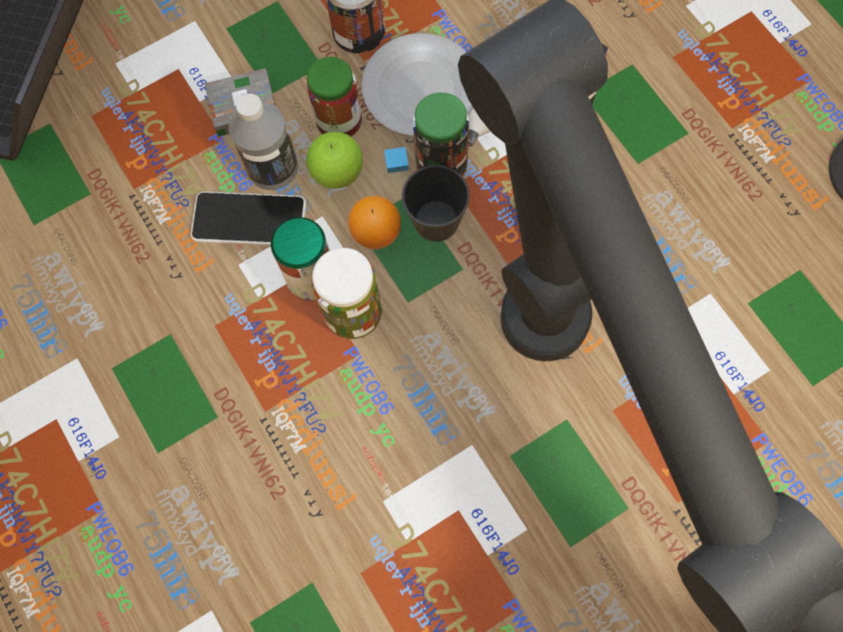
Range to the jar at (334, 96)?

1.20 meters.

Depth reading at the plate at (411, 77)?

1.33 meters.

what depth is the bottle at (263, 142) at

1.17 meters.

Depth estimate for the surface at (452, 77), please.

1.33 meters.

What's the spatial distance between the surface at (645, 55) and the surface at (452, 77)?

0.27 meters.

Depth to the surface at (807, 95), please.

1.31 meters.

